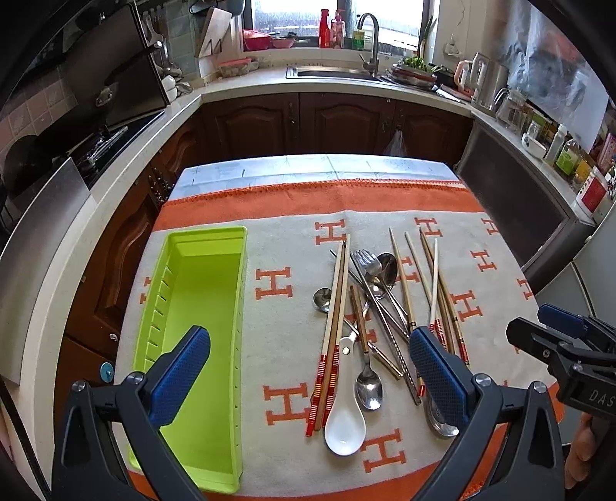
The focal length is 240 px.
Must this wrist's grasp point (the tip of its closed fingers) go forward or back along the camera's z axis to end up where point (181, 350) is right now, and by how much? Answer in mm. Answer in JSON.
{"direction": "back", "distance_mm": 46}

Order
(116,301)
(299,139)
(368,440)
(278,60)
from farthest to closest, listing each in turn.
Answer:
(278,60), (299,139), (116,301), (368,440)

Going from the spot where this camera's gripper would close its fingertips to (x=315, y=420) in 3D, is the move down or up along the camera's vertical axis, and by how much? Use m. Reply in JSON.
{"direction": "down", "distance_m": 0.124}

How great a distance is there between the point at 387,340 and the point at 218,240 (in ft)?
0.817

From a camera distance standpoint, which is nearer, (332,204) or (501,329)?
(501,329)

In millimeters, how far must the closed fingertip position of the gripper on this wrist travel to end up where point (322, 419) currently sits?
144

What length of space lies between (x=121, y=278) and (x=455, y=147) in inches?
49.02

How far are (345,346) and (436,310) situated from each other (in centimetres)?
13.5

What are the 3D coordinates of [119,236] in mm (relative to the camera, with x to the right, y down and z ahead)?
(-353, -47, 342)

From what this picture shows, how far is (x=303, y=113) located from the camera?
0.727 metres

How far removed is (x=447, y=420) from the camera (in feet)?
0.201

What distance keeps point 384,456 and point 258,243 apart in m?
0.317

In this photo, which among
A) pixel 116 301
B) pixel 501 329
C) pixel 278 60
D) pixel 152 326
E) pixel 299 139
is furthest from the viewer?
pixel 278 60

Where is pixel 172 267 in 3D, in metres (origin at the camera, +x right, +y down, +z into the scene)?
(-0.183, 0.008, 0.286)

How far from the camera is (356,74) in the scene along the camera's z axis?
856mm

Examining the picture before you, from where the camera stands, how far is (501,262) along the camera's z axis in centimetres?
32.2

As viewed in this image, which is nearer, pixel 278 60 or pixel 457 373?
pixel 457 373

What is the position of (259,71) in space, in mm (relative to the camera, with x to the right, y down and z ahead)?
(-231, -935, 868)

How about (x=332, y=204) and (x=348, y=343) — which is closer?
(x=348, y=343)

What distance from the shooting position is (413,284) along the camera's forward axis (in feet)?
0.977

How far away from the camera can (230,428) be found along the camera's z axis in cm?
16.4

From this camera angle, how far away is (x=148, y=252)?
32.6cm

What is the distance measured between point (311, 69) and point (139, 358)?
4.170 ft

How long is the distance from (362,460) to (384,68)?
1465mm

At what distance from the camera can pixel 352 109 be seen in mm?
721

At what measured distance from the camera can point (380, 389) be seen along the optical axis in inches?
8.46

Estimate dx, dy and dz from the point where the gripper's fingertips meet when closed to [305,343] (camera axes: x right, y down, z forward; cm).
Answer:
(-0.1, 5.6, 12.1)
